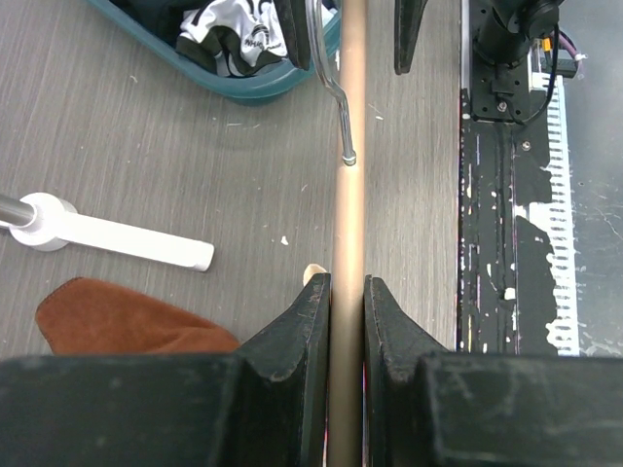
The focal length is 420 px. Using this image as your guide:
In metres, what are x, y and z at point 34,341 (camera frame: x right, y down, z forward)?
(-0.282, 0.110, 0.453)

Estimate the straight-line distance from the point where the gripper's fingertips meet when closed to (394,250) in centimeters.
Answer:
31.9

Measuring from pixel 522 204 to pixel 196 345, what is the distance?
14.91 inches

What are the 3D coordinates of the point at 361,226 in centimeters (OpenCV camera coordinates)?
(1.6, -0.2, 13.1)

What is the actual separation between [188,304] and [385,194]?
0.805 feet

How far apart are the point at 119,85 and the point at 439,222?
0.412 metres

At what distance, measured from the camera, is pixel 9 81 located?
53.1cm

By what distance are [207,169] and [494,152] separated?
334 mm

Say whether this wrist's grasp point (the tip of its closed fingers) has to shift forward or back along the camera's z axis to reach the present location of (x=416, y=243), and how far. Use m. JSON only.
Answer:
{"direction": "forward", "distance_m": 0.309}

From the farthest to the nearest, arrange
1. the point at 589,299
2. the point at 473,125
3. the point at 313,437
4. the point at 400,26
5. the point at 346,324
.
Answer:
the point at 473,125 > the point at 589,299 > the point at 400,26 > the point at 346,324 > the point at 313,437

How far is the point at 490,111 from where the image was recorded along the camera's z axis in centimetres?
48.4

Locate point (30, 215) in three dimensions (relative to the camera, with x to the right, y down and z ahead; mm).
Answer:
(-275, -18, 437)

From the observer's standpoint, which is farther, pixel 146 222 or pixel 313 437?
pixel 146 222

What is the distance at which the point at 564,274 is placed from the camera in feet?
1.437

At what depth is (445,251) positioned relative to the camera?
45.4 centimetres

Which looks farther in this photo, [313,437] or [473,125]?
[473,125]

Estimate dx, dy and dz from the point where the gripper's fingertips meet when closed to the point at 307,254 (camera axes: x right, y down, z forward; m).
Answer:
(-0.015, 0.004, 0.312)

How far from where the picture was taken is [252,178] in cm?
48.6

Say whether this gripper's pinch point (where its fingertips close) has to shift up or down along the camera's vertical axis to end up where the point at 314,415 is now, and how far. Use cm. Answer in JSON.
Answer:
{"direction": "down", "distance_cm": 2.1}

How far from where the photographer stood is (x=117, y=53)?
0.535 metres

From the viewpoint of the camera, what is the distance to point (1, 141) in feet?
1.677

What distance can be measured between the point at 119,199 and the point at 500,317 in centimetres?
43.8

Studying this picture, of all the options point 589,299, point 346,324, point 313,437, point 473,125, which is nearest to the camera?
point 313,437

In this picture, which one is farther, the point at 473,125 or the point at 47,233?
the point at 473,125

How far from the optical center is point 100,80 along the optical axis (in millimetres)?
526

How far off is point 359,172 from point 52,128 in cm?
50.2

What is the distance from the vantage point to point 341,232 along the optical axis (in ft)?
0.424
